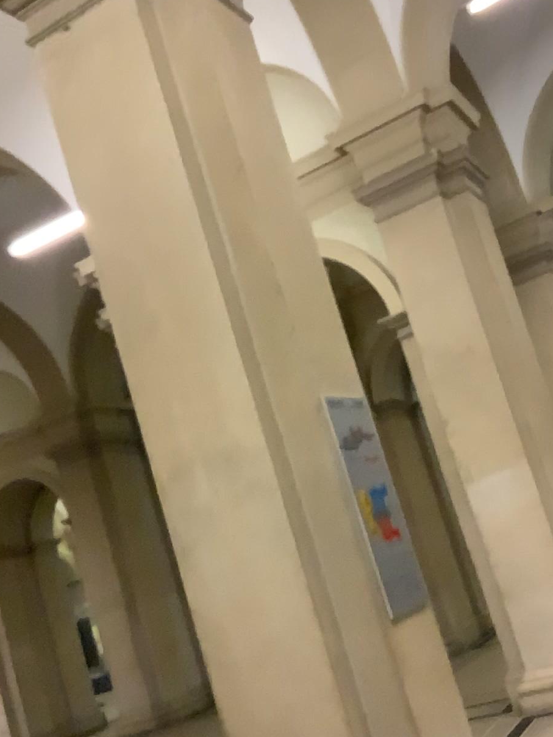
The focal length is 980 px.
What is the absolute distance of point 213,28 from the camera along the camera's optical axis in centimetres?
419

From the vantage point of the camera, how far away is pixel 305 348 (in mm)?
3923

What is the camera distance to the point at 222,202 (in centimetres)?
395

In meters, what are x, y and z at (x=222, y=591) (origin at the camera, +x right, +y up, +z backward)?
(-0.21, -0.85, -3.73)

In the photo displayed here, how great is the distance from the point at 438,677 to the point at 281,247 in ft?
5.93

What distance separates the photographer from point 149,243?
156 inches

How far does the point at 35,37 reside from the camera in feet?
14.1

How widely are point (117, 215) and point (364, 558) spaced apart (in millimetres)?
1701

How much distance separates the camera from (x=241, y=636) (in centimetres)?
370

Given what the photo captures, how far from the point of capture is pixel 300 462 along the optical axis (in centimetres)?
373

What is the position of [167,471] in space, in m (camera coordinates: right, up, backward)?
(-0.43, -0.41, -3.88)

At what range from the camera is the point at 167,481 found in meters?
3.88

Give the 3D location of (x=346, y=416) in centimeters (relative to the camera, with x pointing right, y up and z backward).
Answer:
(28, -19, -391)

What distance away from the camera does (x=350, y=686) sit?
3556 mm
